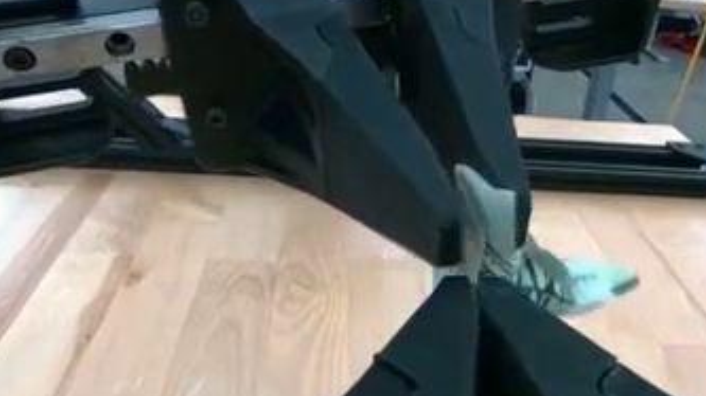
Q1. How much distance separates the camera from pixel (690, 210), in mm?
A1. About 562 mm.

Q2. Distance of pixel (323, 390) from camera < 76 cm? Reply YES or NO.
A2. YES.

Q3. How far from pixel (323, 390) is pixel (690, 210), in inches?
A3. About 14.8 in.

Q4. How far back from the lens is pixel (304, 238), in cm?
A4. About 49.4 cm.

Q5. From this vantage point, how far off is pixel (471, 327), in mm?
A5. About 85 mm.

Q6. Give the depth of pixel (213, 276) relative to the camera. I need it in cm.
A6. About 44.8 cm.

